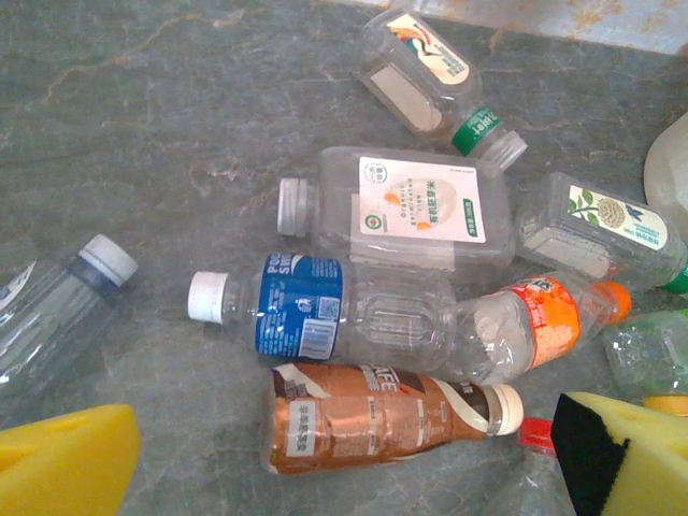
The camera sees the surface at <47, 26> at a depth of 36cm.
Between the surface at <156, 168> and the surface at <569, 173>, the one closer to the camera is the surface at <156, 168>.
Of the surface at <399, 260> and the surface at <18, 85>, the one nearer the lens is the surface at <399, 260>.
The straight-line distance between the surface at <569, 173> and the surface at <130, 252> is 38cm.
Judging by eye, the surface at <530, 203> is 33cm from the camera.
The depth of the surface at <130, 252> is 30cm.
